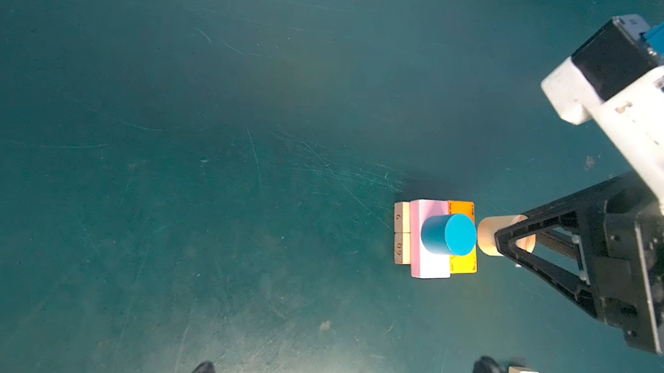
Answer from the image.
Prompt: Robot, how far forward along the approach axis is the tan cylinder at x=488, y=234 from your fingertips (inches)? A rough figure will do.
Response: 6

Prompt: The tan cylinder at x=488, y=234 — left of the gripper or not?
Response: nope

